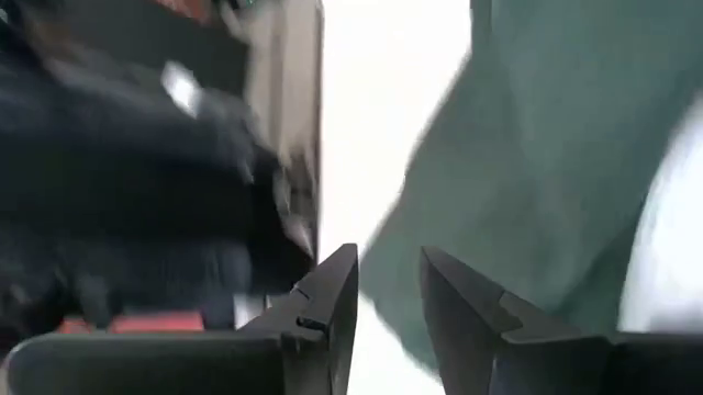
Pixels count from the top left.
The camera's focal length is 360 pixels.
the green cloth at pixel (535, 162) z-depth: 24.5 cm
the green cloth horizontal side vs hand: Right
